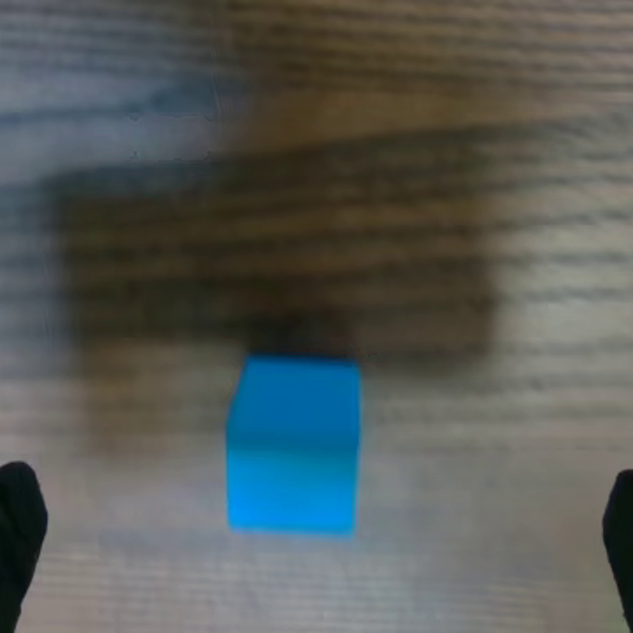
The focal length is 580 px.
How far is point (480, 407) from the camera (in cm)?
13.8
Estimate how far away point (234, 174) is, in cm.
11.8
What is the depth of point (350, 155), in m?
0.116
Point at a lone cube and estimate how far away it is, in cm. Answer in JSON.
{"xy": [294, 445], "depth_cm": 10.8}
